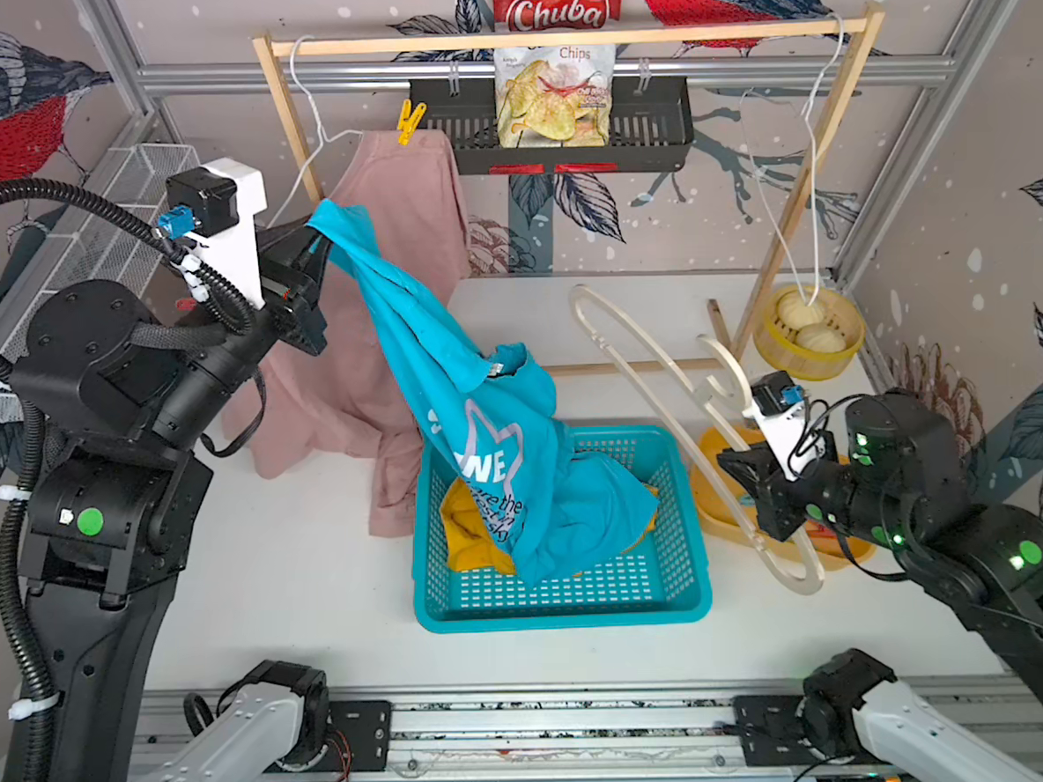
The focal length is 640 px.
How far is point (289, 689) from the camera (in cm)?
64.7
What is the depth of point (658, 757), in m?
0.738
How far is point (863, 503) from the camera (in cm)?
52.8
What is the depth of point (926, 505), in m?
0.474
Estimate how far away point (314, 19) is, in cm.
91.7
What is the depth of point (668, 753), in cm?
74.2
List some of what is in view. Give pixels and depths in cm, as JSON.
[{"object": "teal t-shirt", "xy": [498, 431], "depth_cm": 69.8}, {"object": "white hanger of pink shirt", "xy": [293, 43], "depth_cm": 61.0}, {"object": "white wire hanger", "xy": [748, 92], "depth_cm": 102.1}, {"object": "yellow t-shirt", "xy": [473, 545], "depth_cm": 85.7}, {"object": "yellow clothespin", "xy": [410, 118], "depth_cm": 78.2}, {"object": "wooden ring hanger", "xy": [724, 389], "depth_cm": 60.9}]
